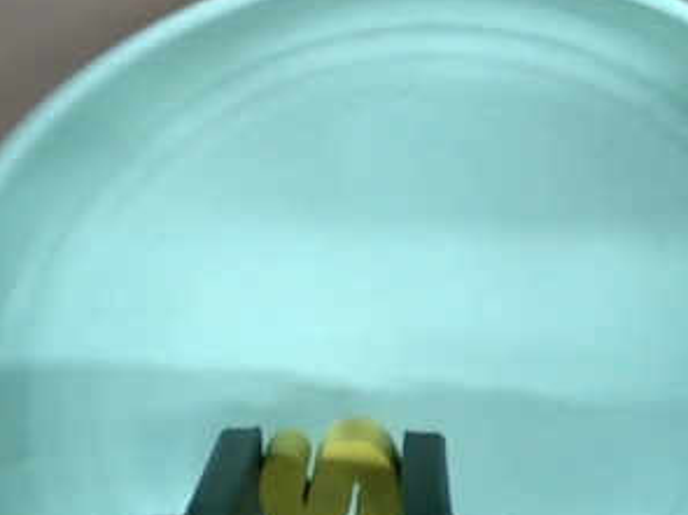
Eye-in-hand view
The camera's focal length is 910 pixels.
Q1. Measure how far the point at (68, 390) and the green plate seen at (439, 133) are from each other. Round it.
A1. 9 centimeters.

Q2. distance the point at (283, 474) and the point at (248, 87)
Round it.
A2. 7 centimeters.

Q3. I need to know: is the point at (68, 390) nearer the camera than the point at (309, 497) is? Reply YES or NO.
A3. NO.

Q4. I'd like the distance from the camera to the green plate seen at (439, 133). Round it.
A4. 17 centimeters.

Q5. So how far away from us is the point at (117, 210) in this picture? Round it.
A5. 17 centimeters.

Q6. Kindly provide the distance between the point at (117, 210) and the point at (309, 497). Round it.
A6. 6 centimeters.

